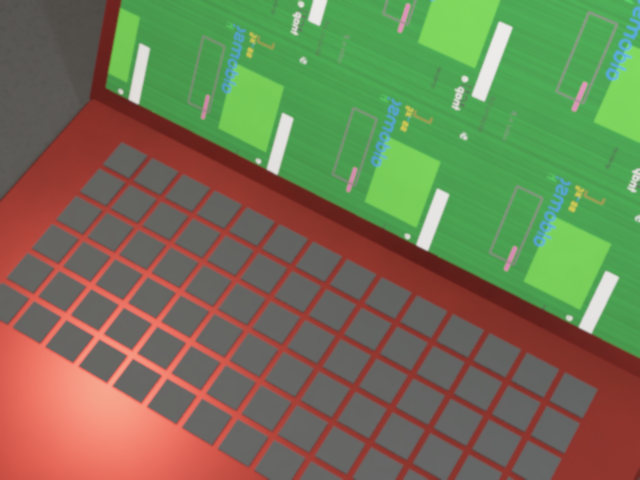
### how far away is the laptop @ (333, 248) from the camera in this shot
Depth: 55.7 cm.

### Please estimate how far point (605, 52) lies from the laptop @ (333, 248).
Straight line: 16.0 cm.

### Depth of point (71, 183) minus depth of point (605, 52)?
10.5 cm more distance.

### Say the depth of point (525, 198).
51.4 cm, roughly.

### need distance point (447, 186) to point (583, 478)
~14.2 cm

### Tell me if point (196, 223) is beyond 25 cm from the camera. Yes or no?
yes

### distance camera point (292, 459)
50.2 cm.

